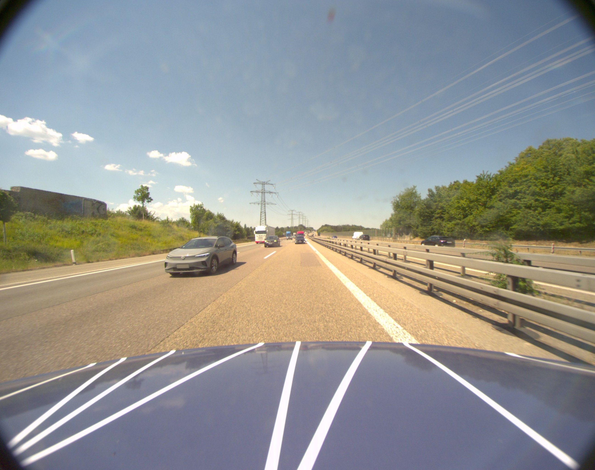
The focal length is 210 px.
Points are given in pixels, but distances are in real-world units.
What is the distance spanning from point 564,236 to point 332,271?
33.2 m

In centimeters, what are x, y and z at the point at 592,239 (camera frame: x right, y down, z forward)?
(3129, 20, 2223)

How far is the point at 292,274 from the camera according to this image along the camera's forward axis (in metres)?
8.89

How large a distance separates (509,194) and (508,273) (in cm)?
3743

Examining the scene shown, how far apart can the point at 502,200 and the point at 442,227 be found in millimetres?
10030

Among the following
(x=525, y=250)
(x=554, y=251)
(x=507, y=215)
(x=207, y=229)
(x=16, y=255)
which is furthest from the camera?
(x=207, y=229)

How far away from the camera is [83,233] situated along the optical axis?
2066 centimetres

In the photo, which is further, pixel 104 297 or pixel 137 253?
pixel 137 253

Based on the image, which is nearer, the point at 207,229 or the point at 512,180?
the point at 512,180

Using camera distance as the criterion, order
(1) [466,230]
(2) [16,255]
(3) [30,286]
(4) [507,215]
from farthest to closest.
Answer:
(1) [466,230]
(4) [507,215]
(2) [16,255]
(3) [30,286]

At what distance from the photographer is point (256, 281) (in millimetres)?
7815

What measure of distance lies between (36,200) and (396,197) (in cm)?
6350

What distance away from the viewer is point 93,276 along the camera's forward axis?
32.7 feet

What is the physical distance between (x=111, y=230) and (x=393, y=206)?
5916 centimetres

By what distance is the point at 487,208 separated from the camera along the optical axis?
3567cm

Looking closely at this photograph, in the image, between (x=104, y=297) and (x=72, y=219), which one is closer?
(x=104, y=297)

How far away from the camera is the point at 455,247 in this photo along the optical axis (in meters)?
22.0

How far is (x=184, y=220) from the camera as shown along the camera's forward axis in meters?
49.0

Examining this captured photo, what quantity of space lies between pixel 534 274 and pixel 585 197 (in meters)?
30.4

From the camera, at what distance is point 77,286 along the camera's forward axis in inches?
306

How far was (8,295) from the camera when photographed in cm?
670

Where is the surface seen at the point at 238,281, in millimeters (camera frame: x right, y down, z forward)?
(-2218, 1645, 7720)

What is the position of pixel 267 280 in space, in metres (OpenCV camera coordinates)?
(-1.17, 1.63, 7.92)
